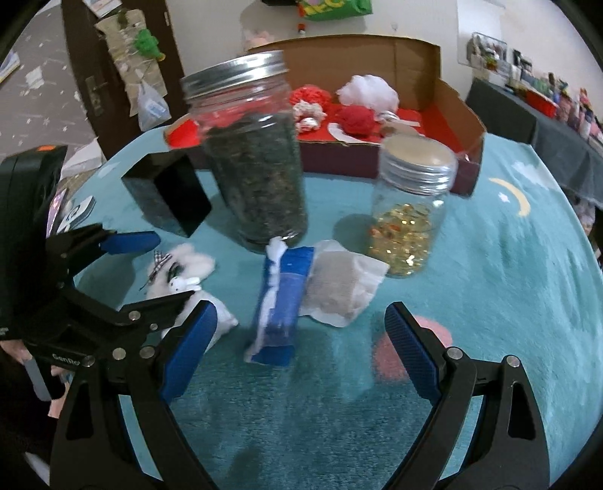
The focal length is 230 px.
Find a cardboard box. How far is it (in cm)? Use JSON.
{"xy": [327, 62], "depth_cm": 32.5}
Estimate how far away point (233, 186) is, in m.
0.13
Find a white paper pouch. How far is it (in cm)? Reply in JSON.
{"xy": [344, 279], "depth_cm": 12.7}
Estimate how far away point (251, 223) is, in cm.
14.7
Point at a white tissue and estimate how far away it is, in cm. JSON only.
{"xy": [367, 91], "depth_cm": 26.8}
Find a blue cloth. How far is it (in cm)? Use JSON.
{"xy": [296, 438], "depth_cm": 8.4}
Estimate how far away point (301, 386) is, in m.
0.10
